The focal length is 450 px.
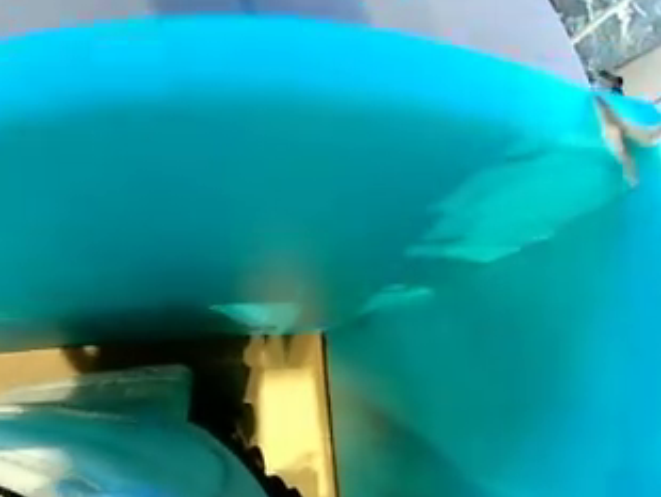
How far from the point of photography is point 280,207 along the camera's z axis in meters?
0.06

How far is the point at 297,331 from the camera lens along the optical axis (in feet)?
0.52

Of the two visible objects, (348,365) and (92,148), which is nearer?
(92,148)

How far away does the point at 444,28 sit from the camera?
0.24 meters

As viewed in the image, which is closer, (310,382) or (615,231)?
(615,231)

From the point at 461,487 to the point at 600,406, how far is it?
4.2 centimetres

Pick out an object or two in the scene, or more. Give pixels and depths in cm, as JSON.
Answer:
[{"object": "shoebox", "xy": [521, 402], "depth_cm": 6.6}]

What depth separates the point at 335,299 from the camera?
11.2 cm

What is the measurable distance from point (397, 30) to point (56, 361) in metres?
0.23

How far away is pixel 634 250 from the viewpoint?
46 mm

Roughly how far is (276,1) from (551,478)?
0.772ft

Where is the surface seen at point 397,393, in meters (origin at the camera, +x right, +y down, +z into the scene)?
(0.018, 0.036, 0.110)

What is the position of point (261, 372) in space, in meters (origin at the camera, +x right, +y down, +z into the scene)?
(-0.024, 0.044, 0.155)

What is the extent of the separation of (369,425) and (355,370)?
0.74 inches

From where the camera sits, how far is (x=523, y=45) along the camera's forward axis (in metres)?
0.27

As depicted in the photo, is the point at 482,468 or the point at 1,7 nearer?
the point at 482,468

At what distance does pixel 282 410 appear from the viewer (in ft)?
0.50

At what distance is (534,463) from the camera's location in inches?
2.42
